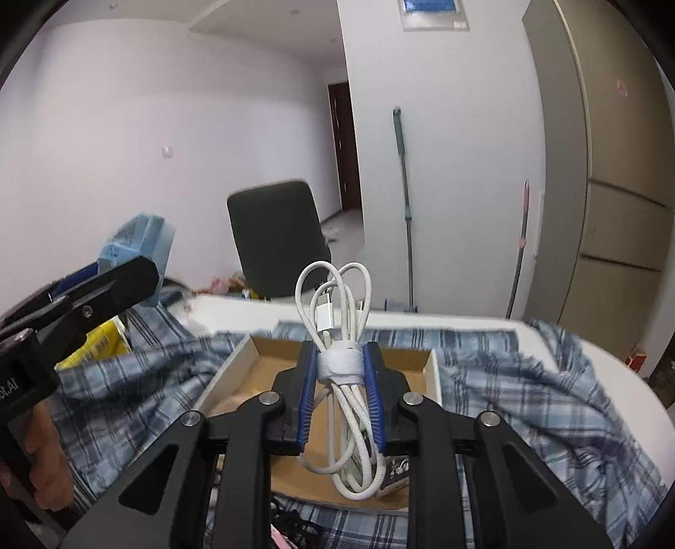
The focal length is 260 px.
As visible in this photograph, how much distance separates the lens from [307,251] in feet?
3.719

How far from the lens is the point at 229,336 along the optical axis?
0.366 metres

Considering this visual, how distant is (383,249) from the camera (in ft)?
4.571

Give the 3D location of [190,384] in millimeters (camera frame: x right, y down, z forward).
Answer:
(-185, 131, 275)

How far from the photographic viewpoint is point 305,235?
3.547 feet

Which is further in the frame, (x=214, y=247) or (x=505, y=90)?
(x=214, y=247)

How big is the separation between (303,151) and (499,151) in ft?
8.588

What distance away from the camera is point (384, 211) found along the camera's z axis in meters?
1.291

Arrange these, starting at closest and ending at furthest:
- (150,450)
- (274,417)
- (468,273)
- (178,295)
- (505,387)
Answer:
(150,450)
(274,417)
(505,387)
(178,295)
(468,273)

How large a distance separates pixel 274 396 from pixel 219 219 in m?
2.185

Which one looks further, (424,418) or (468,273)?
(468,273)

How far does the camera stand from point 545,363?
0.859ft

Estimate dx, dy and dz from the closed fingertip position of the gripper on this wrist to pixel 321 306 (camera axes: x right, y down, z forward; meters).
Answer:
(-0.009, -0.023, 0.007)

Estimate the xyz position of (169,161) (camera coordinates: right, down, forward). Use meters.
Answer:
(-1.169, -0.844, 1.409)

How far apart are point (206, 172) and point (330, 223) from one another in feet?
7.241

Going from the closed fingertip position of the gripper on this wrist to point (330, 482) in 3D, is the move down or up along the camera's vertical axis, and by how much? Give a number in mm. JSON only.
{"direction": "down", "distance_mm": 148}

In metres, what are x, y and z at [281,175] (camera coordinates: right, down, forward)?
(-0.604, -1.180, 2.657)

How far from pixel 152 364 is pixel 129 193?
1539mm

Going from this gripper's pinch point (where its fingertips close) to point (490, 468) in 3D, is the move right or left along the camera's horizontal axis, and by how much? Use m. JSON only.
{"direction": "right", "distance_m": 0.040}

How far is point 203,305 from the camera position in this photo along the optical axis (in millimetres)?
511

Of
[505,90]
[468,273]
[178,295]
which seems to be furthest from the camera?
[468,273]

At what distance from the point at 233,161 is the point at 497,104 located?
2041mm

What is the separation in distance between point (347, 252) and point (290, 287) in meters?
1.647

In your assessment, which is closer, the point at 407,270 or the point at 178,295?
the point at 178,295

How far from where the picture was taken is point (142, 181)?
124.7 centimetres

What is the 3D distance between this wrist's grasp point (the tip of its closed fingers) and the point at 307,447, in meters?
0.165

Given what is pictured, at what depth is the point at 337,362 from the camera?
108 mm
